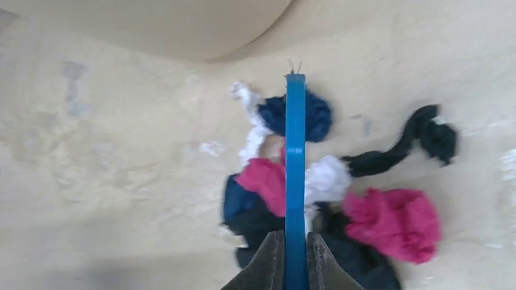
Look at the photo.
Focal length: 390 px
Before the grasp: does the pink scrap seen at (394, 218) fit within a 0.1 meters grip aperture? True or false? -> true
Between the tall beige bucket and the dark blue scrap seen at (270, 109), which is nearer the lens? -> tall beige bucket
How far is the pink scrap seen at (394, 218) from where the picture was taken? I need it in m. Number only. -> 0.275
